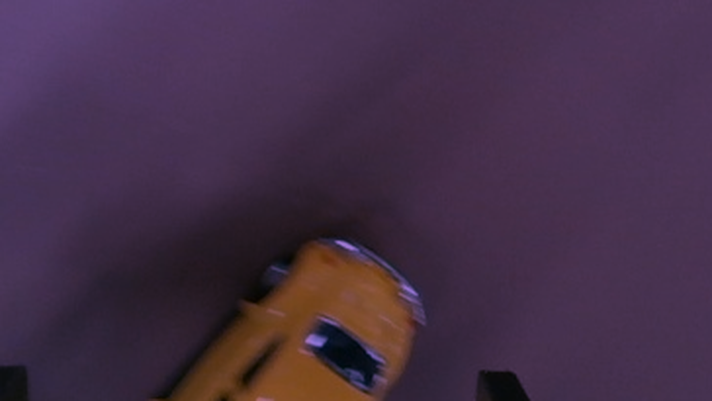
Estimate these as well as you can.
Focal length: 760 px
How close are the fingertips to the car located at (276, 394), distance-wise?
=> 4.9 centimeters
